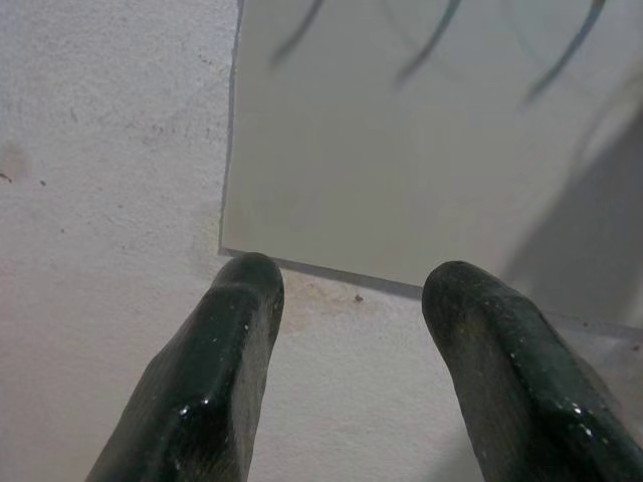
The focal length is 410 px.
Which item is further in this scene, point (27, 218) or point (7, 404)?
point (7, 404)

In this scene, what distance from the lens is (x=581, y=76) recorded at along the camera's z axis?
0.629ft

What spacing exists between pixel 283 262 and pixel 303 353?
6.9 cm

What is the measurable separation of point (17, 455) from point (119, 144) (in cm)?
32.1

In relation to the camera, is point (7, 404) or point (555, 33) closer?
point (555, 33)

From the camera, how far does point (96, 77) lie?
0.749 ft

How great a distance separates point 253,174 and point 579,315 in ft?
0.674

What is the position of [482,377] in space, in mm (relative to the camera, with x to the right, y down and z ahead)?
(28, 25, 74)

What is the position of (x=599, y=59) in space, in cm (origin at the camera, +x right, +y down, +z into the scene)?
(12.5, -8.4, 18.8)

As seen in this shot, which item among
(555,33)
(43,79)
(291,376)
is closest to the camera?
(555,33)

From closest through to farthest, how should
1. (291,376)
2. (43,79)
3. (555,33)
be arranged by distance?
1. (555,33)
2. (43,79)
3. (291,376)

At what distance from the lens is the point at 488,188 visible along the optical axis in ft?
0.711

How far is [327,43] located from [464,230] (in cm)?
12.3

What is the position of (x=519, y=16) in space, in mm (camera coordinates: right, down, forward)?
(88, -103, 187)

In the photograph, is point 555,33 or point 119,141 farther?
point 119,141

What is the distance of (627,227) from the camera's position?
214 mm

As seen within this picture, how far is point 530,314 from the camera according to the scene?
0.071 m

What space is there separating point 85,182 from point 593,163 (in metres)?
0.288

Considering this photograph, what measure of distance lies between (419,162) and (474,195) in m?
0.035

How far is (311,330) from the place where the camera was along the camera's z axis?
270 millimetres

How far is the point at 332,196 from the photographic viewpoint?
23.2cm

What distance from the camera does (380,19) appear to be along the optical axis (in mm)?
195

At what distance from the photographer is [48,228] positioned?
271 mm
